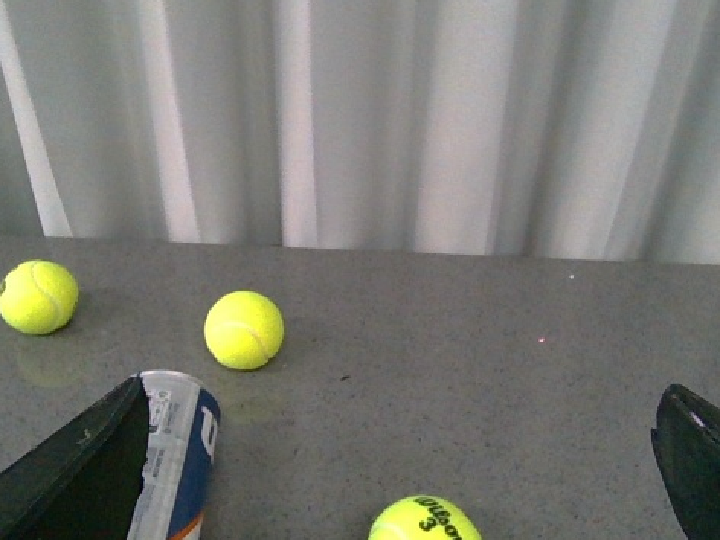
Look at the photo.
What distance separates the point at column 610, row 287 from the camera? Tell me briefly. About 0.68 m from the camera.
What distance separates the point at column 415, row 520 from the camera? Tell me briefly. About 0.33 m from the camera.
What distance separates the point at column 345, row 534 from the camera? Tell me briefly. About 0.40 m from the camera.
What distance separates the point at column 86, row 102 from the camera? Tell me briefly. About 0.66 m from the camera.
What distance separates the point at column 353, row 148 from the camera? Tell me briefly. About 0.67 m from the camera.
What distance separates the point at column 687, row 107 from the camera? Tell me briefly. About 0.65 m from the camera.
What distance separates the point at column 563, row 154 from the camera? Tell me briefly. Maybe 0.68 m.
